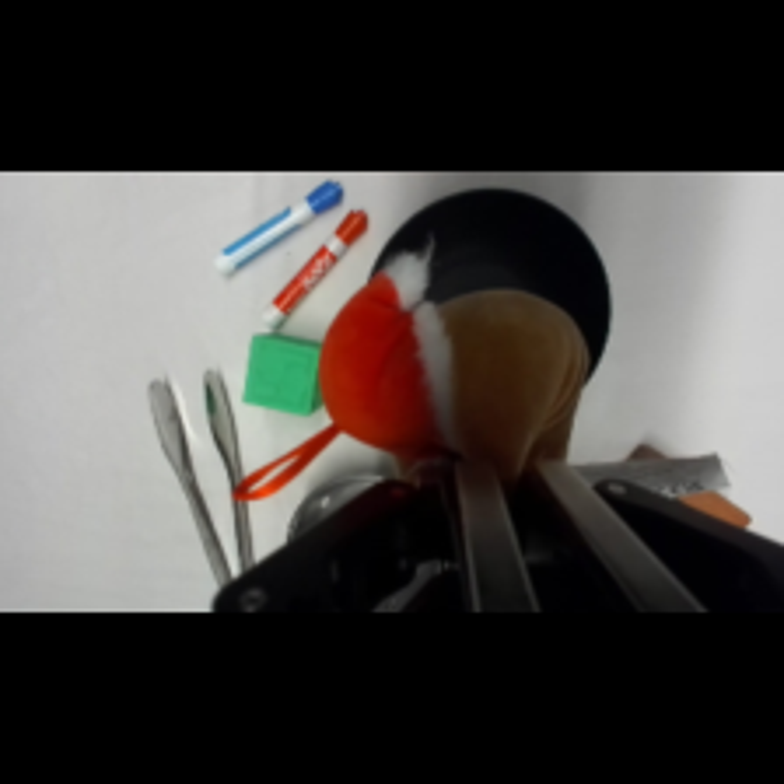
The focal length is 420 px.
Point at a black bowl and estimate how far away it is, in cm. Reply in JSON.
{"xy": [544, 264], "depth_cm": 34.0}
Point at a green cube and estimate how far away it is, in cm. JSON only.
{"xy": [281, 372], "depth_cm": 33.8}
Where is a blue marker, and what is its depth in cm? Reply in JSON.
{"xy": [281, 229], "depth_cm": 35.5}
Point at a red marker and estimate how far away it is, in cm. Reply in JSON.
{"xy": [320, 267], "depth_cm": 35.8}
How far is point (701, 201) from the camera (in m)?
0.34
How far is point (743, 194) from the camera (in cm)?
33.9
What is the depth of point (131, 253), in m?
0.38
